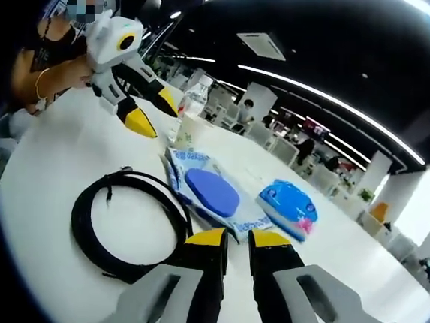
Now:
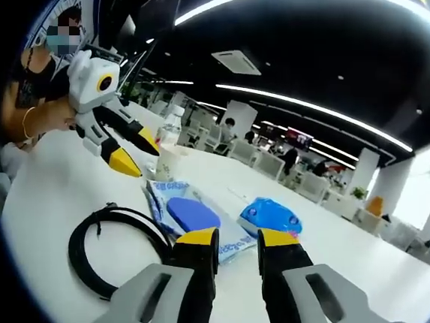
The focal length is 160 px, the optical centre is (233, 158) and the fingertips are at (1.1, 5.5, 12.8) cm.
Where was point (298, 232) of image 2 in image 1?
[313, 221]
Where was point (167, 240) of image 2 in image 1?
[185, 212]
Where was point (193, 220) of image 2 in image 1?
[212, 194]
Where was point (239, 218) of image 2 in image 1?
[258, 197]
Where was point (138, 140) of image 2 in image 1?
[158, 100]
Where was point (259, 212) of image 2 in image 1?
[278, 194]
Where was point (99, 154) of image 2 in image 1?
[115, 113]
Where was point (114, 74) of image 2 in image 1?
[137, 34]
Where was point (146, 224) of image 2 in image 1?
[162, 191]
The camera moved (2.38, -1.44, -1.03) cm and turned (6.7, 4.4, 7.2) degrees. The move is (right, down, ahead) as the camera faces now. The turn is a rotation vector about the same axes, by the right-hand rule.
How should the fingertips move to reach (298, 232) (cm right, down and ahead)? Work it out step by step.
Match in image 1: (313, 221)
Lens distortion: too large to triangulate
Depth by eye ≈ 28.7 cm
Right of the camera ≈ 13.4 cm
Down from the camera ≈ 15.3 cm
From the fingertips = (right, down, depth) - fingertips = (13.4, 15.3, 28.7) - (1.1, 5.5, 12.8) = (12.3, 9.8, 15.9) cm
Would closing now pinch that exact spot? no
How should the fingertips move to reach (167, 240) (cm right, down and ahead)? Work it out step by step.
Match in image 1: (185, 212)
Lens distortion: too large to triangulate
Depth by eye ≈ 16.8 cm
Right of the camera ≈ -8.3 cm
Down from the camera ≈ 10.2 cm
From the fingertips = (right, down, depth) - fingertips = (-8.3, 10.2, 16.8) - (1.1, 5.5, 12.8) = (-9.4, 4.7, 4.0) cm
Would closing now pinch that exact spot? no
